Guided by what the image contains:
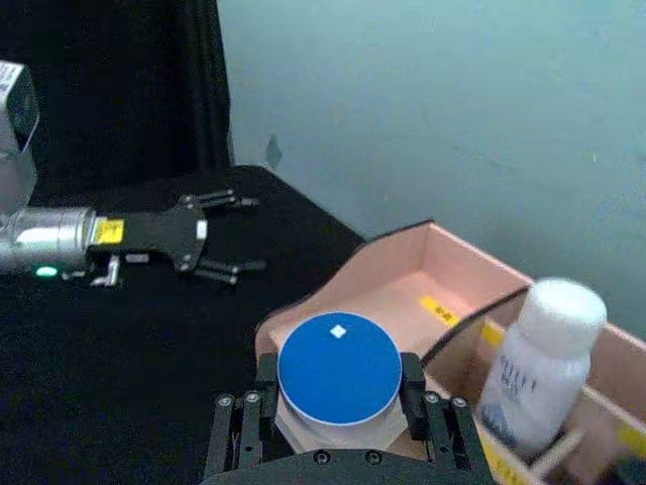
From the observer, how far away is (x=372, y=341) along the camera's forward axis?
0.508 feet

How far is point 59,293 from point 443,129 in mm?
502

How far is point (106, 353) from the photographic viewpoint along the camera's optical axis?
408 millimetres

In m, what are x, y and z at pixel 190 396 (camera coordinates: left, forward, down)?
(0.121, 0.367, 0.143)

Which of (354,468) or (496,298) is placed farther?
(496,298)

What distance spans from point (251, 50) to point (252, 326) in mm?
572

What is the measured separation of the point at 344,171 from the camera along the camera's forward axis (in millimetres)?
629

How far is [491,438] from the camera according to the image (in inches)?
8.83

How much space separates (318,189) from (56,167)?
21.01 inches

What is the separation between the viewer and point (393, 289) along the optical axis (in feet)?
1.237

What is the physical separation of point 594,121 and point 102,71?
0.828 metres

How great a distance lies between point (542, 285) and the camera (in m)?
0.207

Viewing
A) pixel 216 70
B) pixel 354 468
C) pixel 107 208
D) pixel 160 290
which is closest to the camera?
pixel 354 468

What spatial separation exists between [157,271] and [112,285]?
0.689ft

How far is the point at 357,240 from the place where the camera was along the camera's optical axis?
0.619 meters

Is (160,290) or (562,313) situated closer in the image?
(562,313)

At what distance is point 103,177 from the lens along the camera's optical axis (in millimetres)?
848

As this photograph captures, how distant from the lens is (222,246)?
59.2cm

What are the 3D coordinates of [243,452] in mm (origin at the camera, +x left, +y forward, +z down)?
(22, 116, 61)

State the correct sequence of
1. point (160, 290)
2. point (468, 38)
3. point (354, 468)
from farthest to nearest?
1. point (160, 290)
2. point (468, 38)
3. point (354, 468)

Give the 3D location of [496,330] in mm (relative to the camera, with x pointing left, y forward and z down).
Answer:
(-122, 275, 61)

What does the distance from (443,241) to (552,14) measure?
20.5 cm

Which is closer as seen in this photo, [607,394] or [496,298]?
[607,394]
